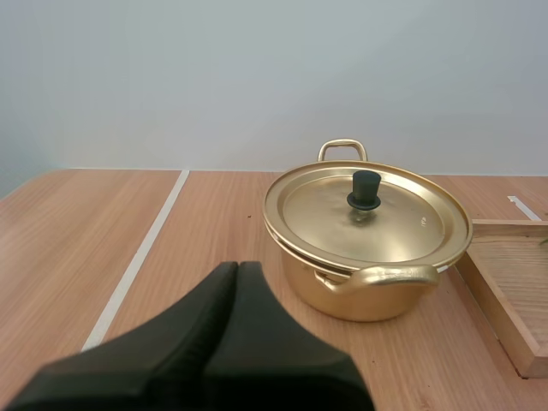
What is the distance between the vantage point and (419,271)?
0.195 m

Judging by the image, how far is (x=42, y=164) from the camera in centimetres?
50.7

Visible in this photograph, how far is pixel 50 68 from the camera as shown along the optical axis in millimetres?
425

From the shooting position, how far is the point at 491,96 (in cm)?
42.6

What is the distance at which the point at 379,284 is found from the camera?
7.78 inches

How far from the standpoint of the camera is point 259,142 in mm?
470

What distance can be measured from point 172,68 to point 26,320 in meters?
0.314

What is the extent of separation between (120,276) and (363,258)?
230 millimetres

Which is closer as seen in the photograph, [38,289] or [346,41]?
[38,289]

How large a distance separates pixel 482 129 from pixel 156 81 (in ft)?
1.446

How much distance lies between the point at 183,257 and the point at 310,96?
0.256 metres

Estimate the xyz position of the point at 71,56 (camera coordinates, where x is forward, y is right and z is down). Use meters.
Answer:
(0.417, -0.264, -0.187)

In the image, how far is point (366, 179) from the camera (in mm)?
272

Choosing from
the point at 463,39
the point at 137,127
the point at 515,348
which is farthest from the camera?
the point at 137,127

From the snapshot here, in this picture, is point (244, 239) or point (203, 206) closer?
point (244, 239)

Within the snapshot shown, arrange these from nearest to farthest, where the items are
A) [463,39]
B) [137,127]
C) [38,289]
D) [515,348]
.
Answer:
[515,348], [38,289], [463,39], [137,127]

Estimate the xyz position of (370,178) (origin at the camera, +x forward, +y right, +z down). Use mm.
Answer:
(272, 73, -21)

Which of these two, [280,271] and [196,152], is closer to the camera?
[280,271]

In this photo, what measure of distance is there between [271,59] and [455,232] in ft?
0.953

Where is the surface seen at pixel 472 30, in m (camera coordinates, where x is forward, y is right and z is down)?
(0.385, 0.225, -0.204)

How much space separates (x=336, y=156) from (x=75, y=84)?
36.5 cm

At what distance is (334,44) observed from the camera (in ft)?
1.300

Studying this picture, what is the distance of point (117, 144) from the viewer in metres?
0.483
